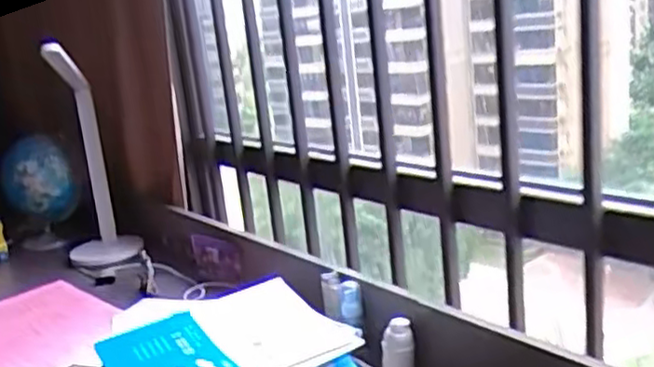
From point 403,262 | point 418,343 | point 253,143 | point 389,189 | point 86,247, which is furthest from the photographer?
point 86,247

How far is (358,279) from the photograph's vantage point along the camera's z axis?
1104 mm

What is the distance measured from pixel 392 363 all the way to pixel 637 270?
0.36 meters

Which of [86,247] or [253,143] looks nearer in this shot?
[253,143]

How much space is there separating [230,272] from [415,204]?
0.52m

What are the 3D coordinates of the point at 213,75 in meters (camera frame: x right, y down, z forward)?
(-0.283, -0.269, 1.749)

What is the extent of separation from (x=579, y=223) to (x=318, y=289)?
47.1 cm

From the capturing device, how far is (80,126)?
1862 mm

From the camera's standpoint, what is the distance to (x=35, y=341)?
1289 millimetres

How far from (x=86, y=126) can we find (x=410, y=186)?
3.426 ft

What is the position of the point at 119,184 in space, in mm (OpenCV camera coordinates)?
(-562, 4, 1894)

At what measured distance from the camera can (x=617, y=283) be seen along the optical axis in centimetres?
87.4

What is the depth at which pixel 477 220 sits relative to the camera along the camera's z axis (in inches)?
41.62

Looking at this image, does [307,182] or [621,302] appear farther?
[307,182]

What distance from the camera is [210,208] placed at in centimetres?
189.3

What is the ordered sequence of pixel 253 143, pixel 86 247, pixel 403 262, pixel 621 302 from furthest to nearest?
pixel 86 247 > pixel 253 143 > pixel 403 262 > pixel 621 302

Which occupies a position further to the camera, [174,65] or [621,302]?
[174,65]

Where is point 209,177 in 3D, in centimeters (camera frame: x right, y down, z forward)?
(-31.0, -1.6, 183.7)

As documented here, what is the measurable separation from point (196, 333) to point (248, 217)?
0.76m

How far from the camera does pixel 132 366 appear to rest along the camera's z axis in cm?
93.3

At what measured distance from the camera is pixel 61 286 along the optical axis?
1578 millimetres

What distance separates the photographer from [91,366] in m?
1.20

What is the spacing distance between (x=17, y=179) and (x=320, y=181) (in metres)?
0.94
